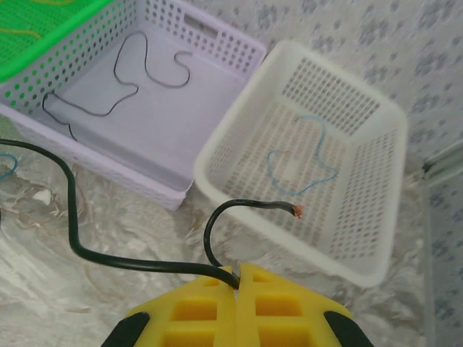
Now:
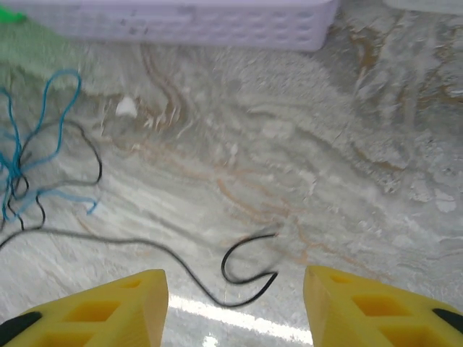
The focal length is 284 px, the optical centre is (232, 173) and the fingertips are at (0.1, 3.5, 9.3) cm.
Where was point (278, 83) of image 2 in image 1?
[147, 219]
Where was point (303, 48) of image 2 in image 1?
[167, 207]
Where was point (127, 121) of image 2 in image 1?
[38, 205]
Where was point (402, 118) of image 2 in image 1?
[202, 260]
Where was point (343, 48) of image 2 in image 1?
[186, 215]
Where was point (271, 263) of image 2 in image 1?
[99, 332]
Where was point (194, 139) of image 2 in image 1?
[82, 234]
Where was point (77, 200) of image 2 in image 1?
out of view
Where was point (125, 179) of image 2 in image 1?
[14, 244]
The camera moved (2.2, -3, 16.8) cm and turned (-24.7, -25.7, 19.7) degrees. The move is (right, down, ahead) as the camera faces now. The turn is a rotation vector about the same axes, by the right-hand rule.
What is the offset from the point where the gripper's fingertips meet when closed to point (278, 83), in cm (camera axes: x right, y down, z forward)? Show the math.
In image 1: (147, 219)
Lens distortion: small, but the point shifts too little to triangulate reliably
Estimated depth ≈ 21.9 cm
Right of the camera = (x − centre x) × depth / focal length = (278 − 232) × 21.9 / 284 = 3.5 cm
Down from the camera = (y − centre y) × depth / focal length = (83 − 173) × 21.9 / 284 = -6.9 cm
From the fingertips = (right, down, depth) − fingertips = (3.5, -6.9, 21.9) − (0.1, 3.5, 9.3) = (3.4, -10.4, 12.6) cm
Between the fingers? no
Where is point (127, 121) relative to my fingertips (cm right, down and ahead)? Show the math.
In image 1: (38, 205)
Lens distortion: small
Without the rotation = (38, 205) rotated by (24.7, 25.7, -19.7) degrees = (186, 120)
Parallax in x = 186 − 127 = 59 px
Pixels from centre = 186 − 232 = -46 px
Depth = (focal length × move right − pixels from centre × move ahead) / parallax = (284 × 2.2 − (-46) × 16.8) / 59 = (624.8 − (-772.8)) / 59 = 1397.6 / 59 = 23.7 cm
Right of the camera = (x − centre x) × depth / focal length = (127 − 232) × 23.7 / 284 = -8.8 cm
Down from the camera = (y − centre y) × depth / focal length = (121 − 173) × 23.7 / 284 = -4.3 cm
From the fingertips = (right, down, depth) − fingertips = (-8.8, -4.3, 23.7) − (0.1, 3.5, 9.3) = (-8.9, -7.8, 14.4) cm
Between the fingers? no
